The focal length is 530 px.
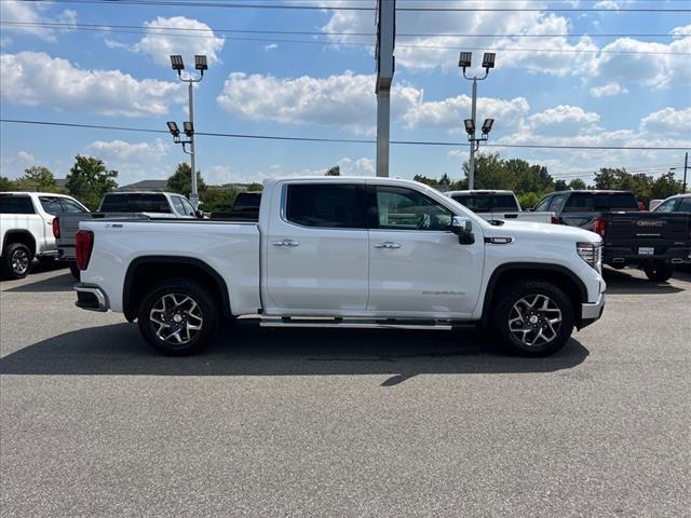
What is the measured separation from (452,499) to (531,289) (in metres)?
3.09

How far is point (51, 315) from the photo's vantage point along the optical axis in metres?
7.94

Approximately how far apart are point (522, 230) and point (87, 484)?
4.50 m

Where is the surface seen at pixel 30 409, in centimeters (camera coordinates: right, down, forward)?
(-256, 122, 434)

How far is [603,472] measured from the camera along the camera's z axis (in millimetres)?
3332

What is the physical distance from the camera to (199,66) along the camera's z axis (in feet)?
84.2

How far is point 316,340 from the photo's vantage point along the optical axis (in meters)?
6.48

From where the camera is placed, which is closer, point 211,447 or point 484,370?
point 211,447

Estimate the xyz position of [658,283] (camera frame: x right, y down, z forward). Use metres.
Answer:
(6.51, 0.51, 11.13)

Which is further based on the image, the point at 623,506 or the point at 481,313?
the point at 481,313

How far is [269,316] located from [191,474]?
259 cm

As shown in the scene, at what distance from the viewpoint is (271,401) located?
14.8 feet

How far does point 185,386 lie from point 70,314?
4.13 m

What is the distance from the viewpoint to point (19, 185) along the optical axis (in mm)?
58156

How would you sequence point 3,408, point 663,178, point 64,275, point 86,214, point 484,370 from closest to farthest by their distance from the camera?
point 3,408, point 484,370, point 86,214, point 64,275, point 663,178

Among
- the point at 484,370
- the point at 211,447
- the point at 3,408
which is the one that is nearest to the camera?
the point at 211,447

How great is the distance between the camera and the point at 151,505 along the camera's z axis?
2.98m

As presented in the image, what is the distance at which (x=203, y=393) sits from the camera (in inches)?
186

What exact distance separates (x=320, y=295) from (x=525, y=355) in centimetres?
229

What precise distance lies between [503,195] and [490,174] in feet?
187

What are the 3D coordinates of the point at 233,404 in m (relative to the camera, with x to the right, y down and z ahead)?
(-0.93, 1.21, 4.47)

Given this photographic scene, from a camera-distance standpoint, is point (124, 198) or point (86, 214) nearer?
point (86, 214)

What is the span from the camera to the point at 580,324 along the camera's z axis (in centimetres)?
577
